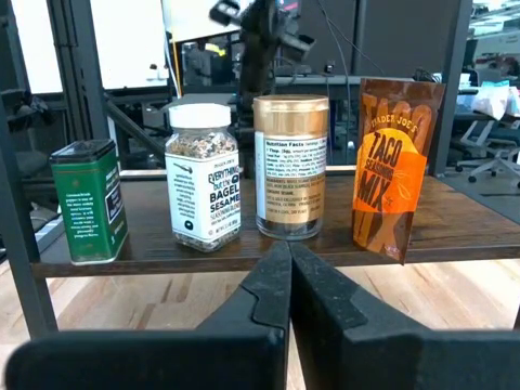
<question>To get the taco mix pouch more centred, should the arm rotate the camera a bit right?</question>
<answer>yes</answer>
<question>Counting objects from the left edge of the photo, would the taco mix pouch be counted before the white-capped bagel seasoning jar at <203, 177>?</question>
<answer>no</answer>
